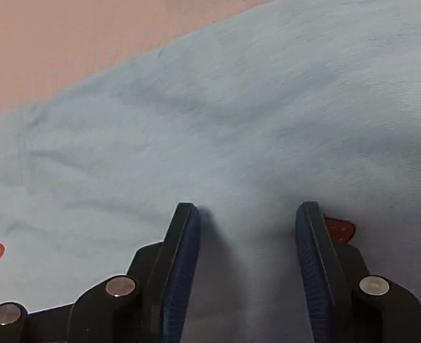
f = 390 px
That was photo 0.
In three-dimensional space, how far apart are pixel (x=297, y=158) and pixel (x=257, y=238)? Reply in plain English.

Approximately 3.0 cm.

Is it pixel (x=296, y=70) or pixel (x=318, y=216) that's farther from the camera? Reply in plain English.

I think pixel (x=296, y=70).

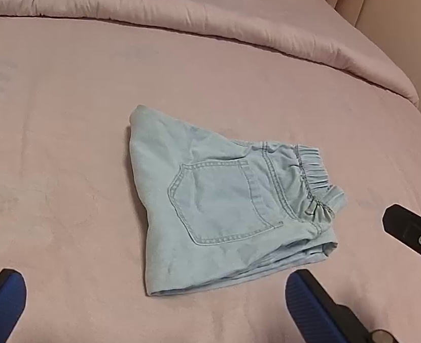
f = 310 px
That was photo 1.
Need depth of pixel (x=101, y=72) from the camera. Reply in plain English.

48.2 cm from the camera.

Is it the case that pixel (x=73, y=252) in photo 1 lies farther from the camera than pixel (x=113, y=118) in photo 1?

No

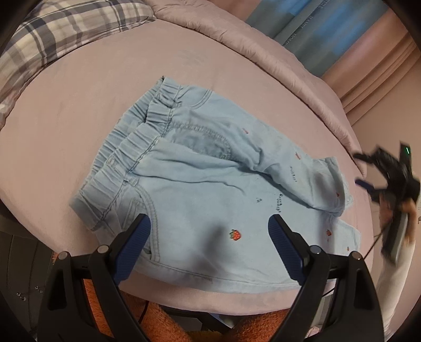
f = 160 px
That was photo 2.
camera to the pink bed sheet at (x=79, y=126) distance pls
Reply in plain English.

Maybe 15.1 cm.

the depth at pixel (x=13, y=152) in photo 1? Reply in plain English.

31.7 cm or so.

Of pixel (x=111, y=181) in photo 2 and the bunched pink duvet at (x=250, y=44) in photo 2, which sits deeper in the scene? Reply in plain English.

The bunched pink duvet at (x=250, y=44) in photo 2, it's more distant.

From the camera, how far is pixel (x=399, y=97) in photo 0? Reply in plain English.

Looks like 12.2 cm.

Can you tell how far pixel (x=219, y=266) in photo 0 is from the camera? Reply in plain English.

Looks like 12.8 cm.

